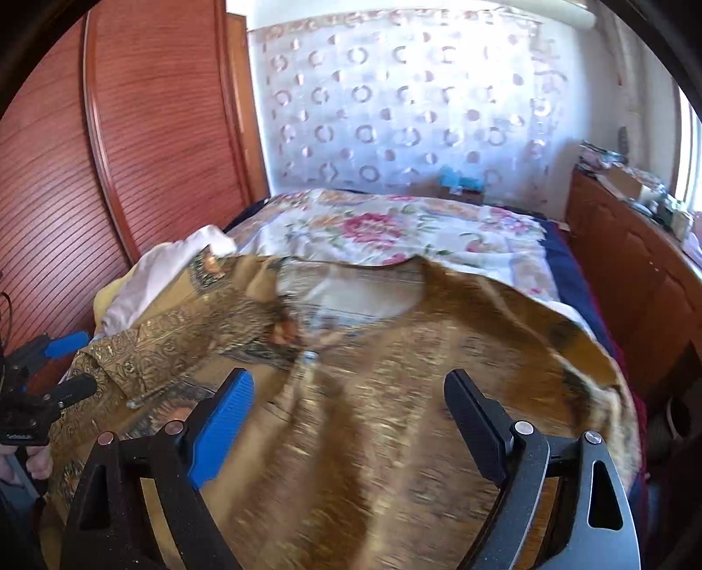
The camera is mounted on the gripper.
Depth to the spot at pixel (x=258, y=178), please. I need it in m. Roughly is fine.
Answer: 2.1
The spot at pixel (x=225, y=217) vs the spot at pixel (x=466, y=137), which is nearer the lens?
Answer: spot at pixel (x=225, y=217)
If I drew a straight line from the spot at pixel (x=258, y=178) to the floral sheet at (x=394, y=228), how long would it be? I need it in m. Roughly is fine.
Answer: 1.6
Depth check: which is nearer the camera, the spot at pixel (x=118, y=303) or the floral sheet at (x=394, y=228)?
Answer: spot at pixel (x=118, y=303)
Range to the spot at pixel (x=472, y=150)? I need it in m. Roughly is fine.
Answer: 1.6
